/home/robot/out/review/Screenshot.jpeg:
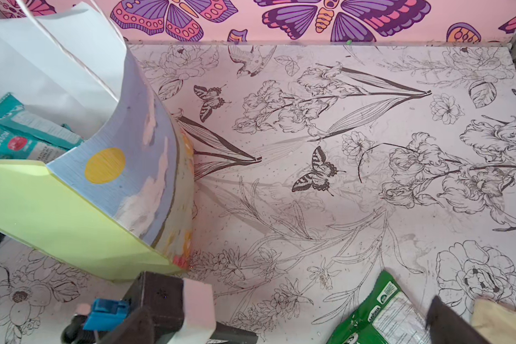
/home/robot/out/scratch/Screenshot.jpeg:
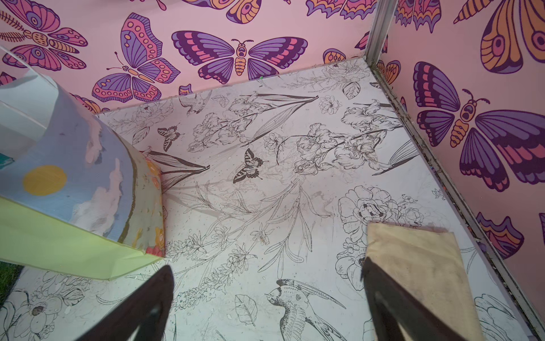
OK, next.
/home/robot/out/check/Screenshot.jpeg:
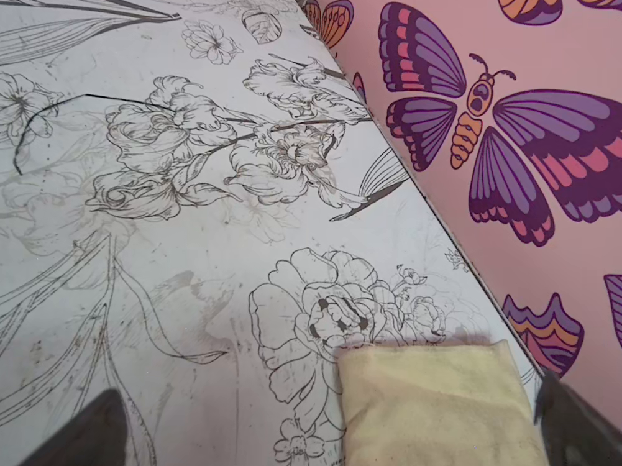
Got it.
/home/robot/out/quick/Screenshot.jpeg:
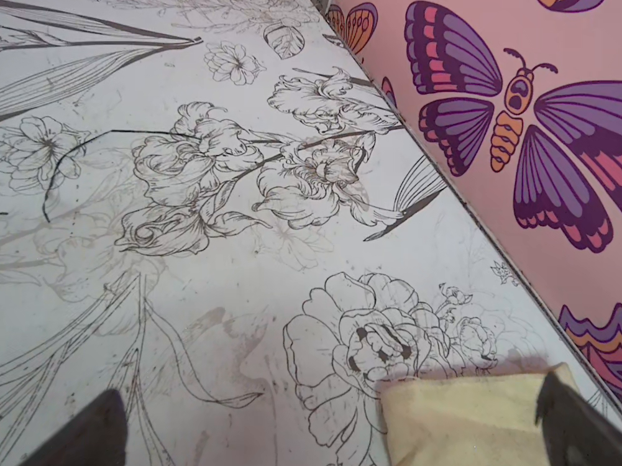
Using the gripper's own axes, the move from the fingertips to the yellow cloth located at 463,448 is 2.6 inches to the right, 4.9 inches down and 2.8 inches forward.
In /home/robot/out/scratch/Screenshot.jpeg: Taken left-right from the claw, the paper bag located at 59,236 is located 9.9 inches to the left.
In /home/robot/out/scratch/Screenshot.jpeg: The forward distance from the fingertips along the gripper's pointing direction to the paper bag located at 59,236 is 4.2 inches.
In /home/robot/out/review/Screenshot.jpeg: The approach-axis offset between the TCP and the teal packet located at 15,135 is 7.6 inches.
